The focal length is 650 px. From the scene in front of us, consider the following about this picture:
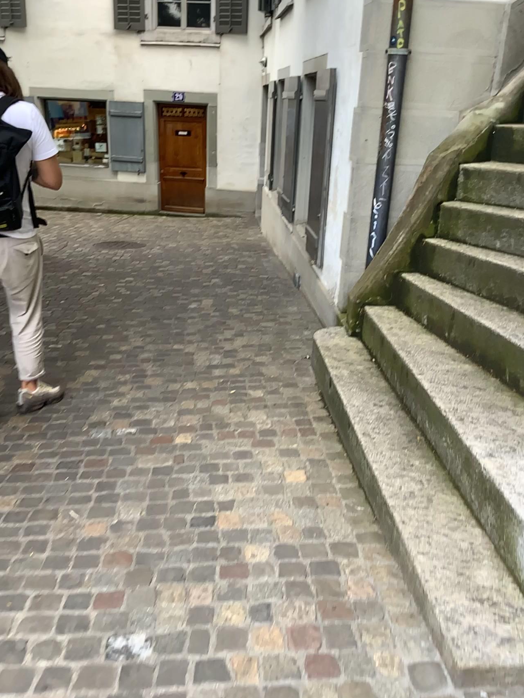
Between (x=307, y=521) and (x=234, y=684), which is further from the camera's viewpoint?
(x=307, y=521)

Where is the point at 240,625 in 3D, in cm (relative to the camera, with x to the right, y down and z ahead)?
(-6, 80, 189)

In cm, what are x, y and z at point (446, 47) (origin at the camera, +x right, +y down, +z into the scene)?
(111, -181, 393)

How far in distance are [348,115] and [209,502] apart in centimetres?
279

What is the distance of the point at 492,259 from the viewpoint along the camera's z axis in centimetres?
329

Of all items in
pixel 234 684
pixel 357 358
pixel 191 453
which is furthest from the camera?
pixel 357 358

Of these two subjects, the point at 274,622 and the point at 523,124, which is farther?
the point at 523,124

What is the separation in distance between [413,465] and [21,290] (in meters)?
2.00

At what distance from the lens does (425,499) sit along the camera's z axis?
7.65 ft

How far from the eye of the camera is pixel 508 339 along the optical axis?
8.98 feet

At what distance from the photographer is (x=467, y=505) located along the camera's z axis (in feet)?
7.49

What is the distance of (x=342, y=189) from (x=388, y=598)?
2950 millimetres

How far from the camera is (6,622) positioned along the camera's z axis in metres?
1.92

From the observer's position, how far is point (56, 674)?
1725 millimetres

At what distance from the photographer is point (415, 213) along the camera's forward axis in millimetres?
3824

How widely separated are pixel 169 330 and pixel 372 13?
98.1 inches

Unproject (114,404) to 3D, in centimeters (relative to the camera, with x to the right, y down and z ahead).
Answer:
(-80, 30, 355)

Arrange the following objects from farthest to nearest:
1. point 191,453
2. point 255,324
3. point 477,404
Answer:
point 255,324 → point 191,453 → point 477,404

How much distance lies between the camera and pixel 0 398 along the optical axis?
131 inches

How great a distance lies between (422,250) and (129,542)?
2.50 meters

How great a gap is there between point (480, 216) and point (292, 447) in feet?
5.76

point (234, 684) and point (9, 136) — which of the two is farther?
point (9, 136)

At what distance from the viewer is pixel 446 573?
198 centimetres
